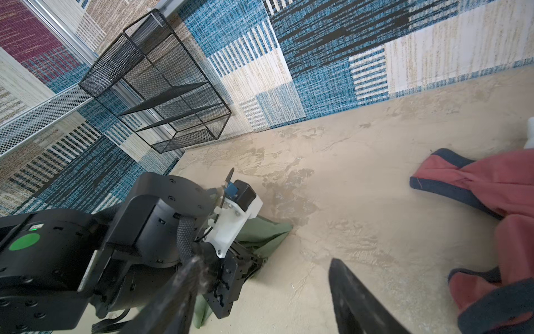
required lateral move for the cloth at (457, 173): Right
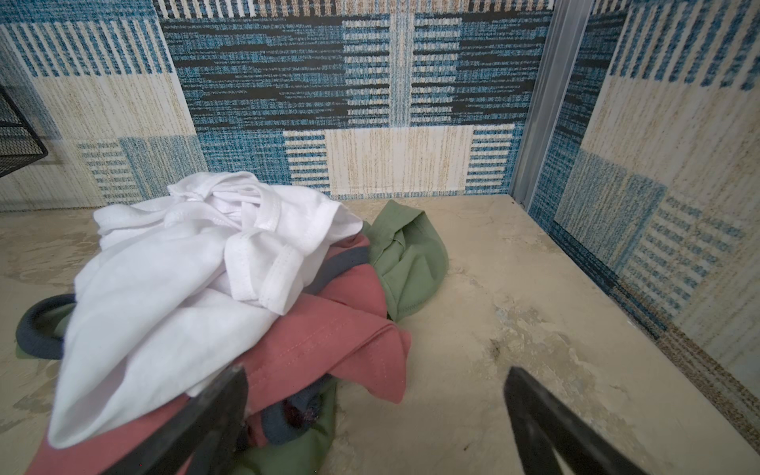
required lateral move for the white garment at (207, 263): Left
